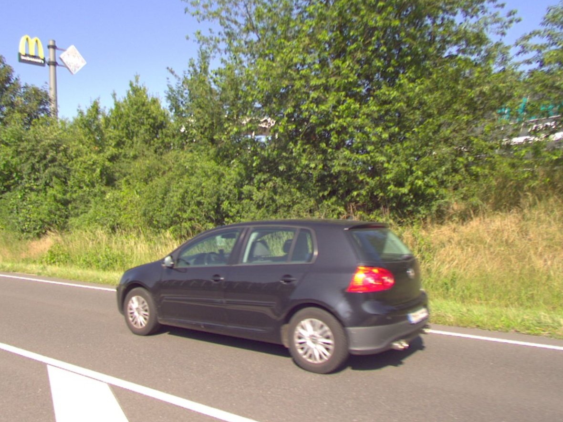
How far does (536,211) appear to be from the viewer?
1115 cm

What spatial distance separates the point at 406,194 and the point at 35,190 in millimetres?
15844

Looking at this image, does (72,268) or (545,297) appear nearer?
(545,297)

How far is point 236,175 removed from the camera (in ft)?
46.2

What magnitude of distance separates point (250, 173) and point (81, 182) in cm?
842

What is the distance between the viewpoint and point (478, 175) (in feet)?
42.4

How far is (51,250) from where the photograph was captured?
1554cm

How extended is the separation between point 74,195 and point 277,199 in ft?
34.5

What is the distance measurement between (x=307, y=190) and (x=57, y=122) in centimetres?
1638

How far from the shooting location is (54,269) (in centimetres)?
1368

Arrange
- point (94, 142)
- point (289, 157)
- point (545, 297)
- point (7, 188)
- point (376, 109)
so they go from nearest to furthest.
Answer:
point (545, 297) < point (376, 109) < point (289, 157) < point (94, 142) < point (7, 188)

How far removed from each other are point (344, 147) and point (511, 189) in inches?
159

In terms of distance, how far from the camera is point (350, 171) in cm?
1363

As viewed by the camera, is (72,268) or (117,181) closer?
(72,268)

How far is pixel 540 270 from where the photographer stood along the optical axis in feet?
12.5

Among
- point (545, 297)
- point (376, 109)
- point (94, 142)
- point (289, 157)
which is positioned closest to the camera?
point (545, 297)

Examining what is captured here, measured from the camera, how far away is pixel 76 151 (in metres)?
18.6

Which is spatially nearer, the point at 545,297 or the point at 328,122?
the point at 545,297

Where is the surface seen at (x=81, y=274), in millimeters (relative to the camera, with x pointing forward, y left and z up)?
(12494, 5470, -1712)

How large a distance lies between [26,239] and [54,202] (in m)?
2.55

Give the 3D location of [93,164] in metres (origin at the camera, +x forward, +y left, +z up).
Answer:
(18.62, 7.65, 1.84)

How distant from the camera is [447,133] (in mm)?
11729

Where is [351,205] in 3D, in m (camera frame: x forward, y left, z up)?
(13.11, -1.84, 0.15)
